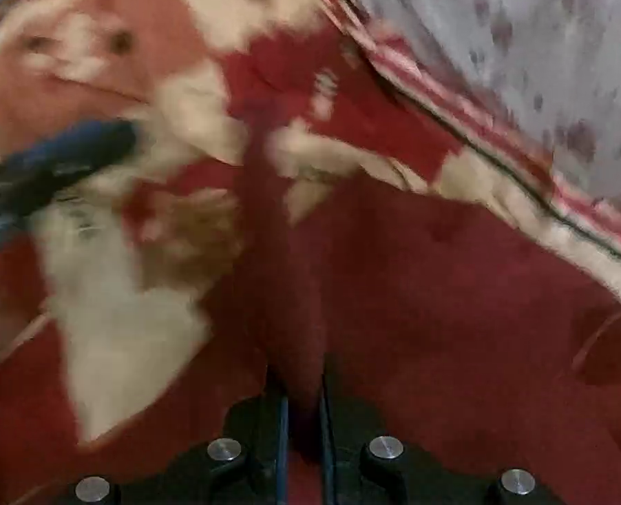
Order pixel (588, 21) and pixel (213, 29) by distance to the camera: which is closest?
Pixel (588, 21), I think.
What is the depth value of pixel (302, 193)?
Roughly 27.5 cm.
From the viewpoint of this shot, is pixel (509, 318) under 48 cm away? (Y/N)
Y.
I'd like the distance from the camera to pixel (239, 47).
Its depth is about 32.9 cm.
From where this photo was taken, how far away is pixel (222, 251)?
25.6 cm from the camera.
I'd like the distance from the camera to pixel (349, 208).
Maybe 24.4 cm.
